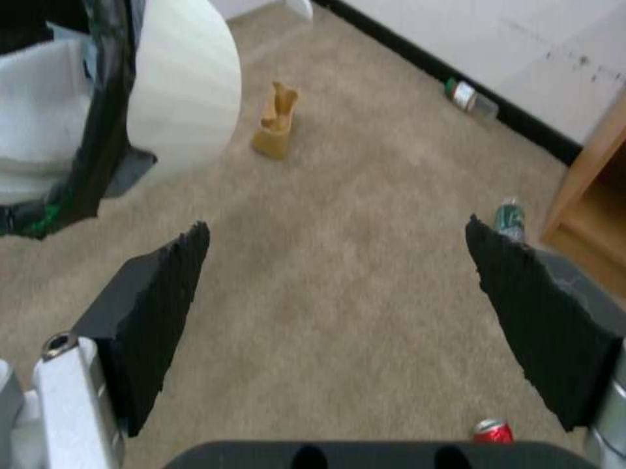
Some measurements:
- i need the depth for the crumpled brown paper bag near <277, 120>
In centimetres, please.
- about 78.8 cm
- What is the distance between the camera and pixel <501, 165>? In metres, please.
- about 0.890 m
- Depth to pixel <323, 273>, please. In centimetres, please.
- about 64.0 cm
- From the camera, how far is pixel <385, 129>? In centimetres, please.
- about 92.0 cm
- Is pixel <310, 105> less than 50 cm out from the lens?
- no
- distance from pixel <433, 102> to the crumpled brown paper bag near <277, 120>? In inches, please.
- about 21.4 in
